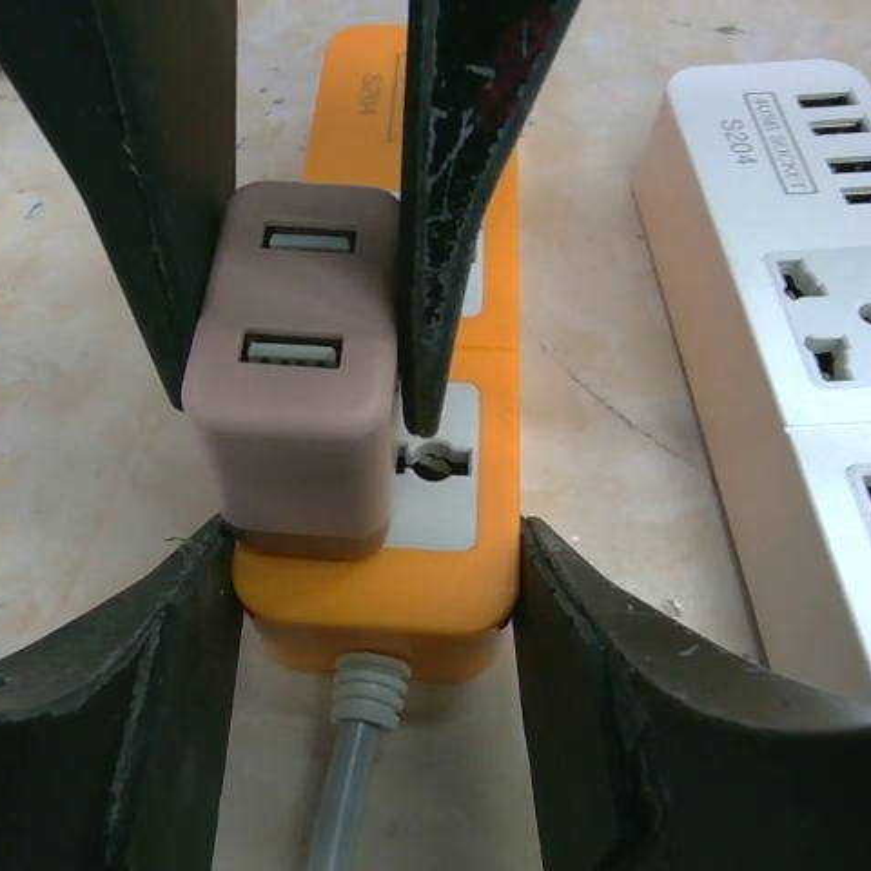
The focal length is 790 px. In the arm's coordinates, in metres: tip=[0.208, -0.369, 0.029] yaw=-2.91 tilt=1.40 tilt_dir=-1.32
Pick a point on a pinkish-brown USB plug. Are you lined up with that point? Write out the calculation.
Pinkish-brown USB plug: at (296, 363)
Going straight down, the gripper lands at: (377, 537)
Error right in the picture ≈ -0.005 m
Error up in the picture ≈ -0.003 m
Picture right, in the arm's axes = (cos(yaw), sin(yaw)) = (cos(-2.91), sin(-2.91)) = (-0.973, -0.230)
Picture up, in the arm's axes = (-sin(yaw), cos(yaw)) = (0.230, -0.973)
Move = error right * picture right + error up * picture up = -0.005 * (-0.973, -0.230) + (-0.003) * (0.230, -0.973) = (0.004, 0.004) m
Goal = tip + move = (0.208, -0.369) + (0.004, 0.004) = (0.212, -0.365) m
Distance to move = sqrt(0.004^2 + 0.004^2) = 0.006 m
Lined up (within 0.02 m)? 0.006 < 0.02, so yes
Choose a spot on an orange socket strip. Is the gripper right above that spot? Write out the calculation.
Orange socket strip: at (374, 608)
Going straight down, the gripper lands at: (377, 537)
Error right in the picture ≈ 0.001 m
Error up in the picture ≈ -0.020 m
Picture right, in the arm's axes = (cos(yaw), sin(yaw)) = (cos(-2.91), sin(-2.91)) = (-0.973, -0.230)
Picture up, in the arm's axes = (-sin(yaw), cos(yaw)) = (0.230, -0.973)
Move = error right * picture right + error up * picture up = 0.001 * (-0.973, -0.230) + (-0.020) * (0.230, -0.973) = (-0.006, 0.019) m
Goal = tip + move = (0.208, -0.369) + (-0.006, 0.019) = (0.202, -0.350) m
Distance to move = sqrt((-0.006)^2 + 0.019^2) = 0.01992 m
Lined up (within 0.02 m)? 0.01992 < 0.02, so yes
